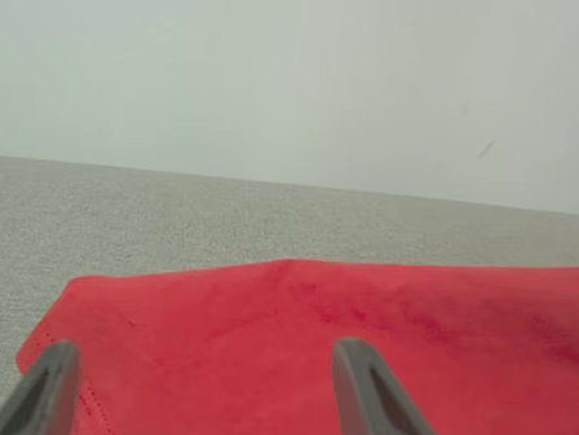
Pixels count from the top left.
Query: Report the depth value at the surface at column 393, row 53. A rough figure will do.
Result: 65 centimeters
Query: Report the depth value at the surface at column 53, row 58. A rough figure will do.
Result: 63 centimeters
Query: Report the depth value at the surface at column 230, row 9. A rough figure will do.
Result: 63 centimeters
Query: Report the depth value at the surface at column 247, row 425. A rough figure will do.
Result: 22 centimeters
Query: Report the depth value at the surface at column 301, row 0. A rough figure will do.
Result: 63 centimeters
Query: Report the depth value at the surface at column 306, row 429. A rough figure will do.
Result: 22 centimeters
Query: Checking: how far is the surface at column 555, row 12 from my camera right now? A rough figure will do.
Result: 65 centimeters
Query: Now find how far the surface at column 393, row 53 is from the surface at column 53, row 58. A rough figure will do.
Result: 33 centimeters
